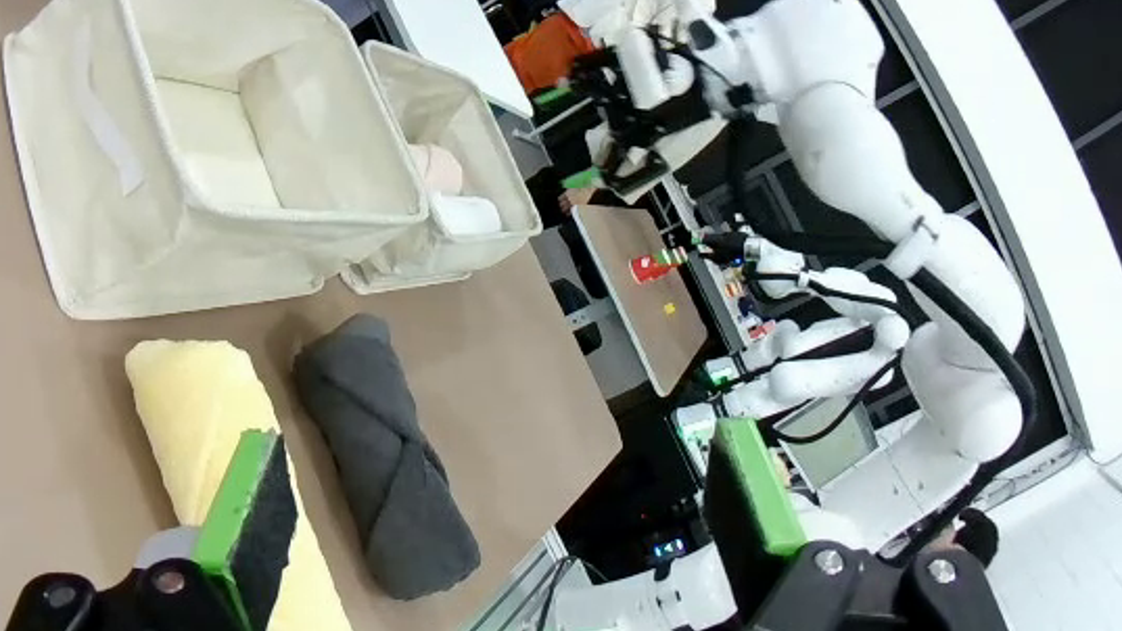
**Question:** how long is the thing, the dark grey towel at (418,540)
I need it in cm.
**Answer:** 20.3 centimetres.

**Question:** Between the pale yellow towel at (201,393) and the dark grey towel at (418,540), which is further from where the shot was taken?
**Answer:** The dark grey towel.

